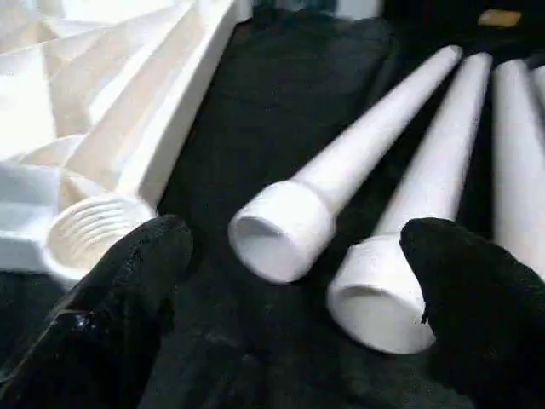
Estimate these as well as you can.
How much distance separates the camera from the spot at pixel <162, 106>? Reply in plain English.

Maybe 26.1cm.

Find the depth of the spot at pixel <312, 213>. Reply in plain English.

Roughly 18.0cm from the viewpoint.

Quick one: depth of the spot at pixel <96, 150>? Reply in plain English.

It's 23.2cm away.

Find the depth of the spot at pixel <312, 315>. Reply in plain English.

The camera is 17.1cm from the spot at pixel <312, 315>.

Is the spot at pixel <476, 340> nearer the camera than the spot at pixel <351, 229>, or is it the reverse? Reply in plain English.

That's the spot at pixel <476, 340>.

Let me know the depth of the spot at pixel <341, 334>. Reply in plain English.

Depth: 16.5cm.

